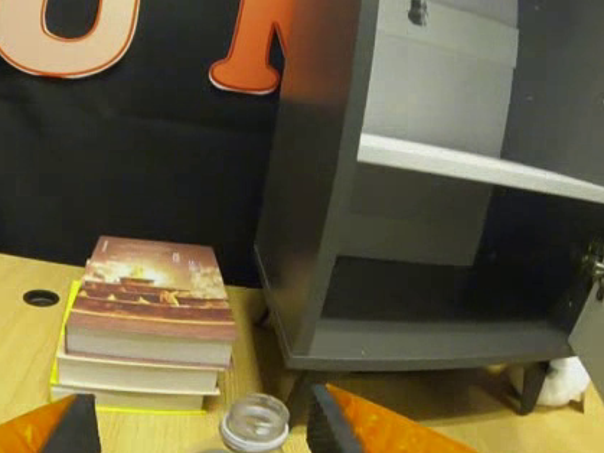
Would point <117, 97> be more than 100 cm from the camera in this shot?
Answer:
no
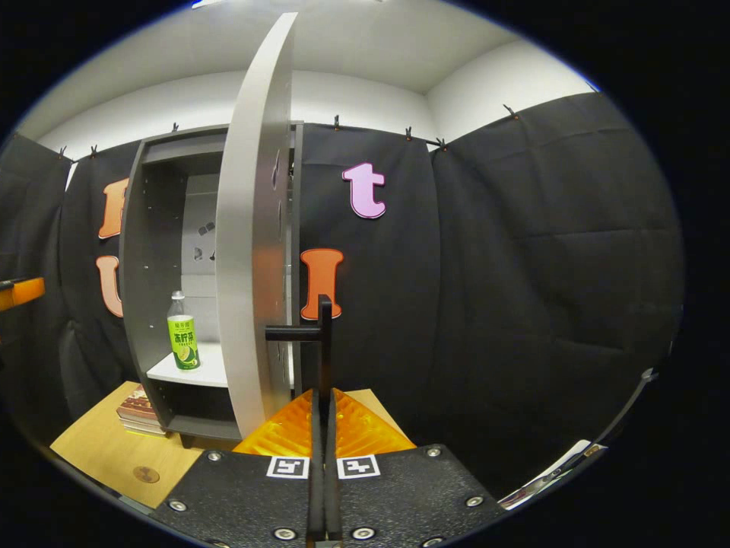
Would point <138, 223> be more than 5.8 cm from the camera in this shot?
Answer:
yes
